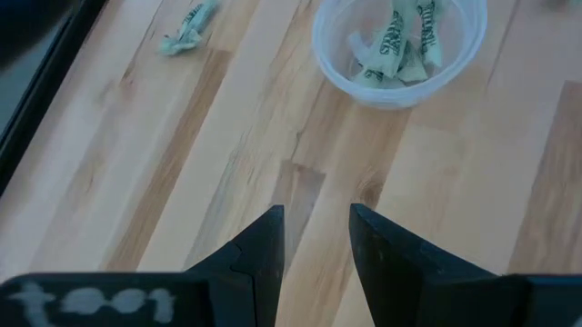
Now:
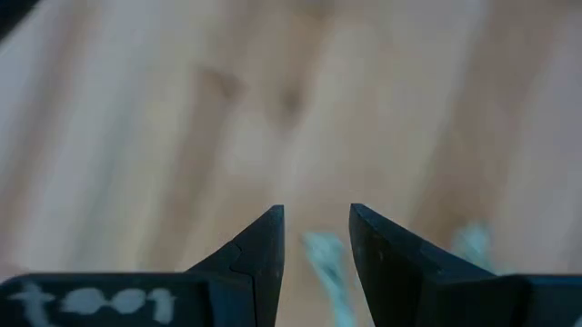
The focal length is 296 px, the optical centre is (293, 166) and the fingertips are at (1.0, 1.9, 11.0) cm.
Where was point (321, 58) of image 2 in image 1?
[395, 161]
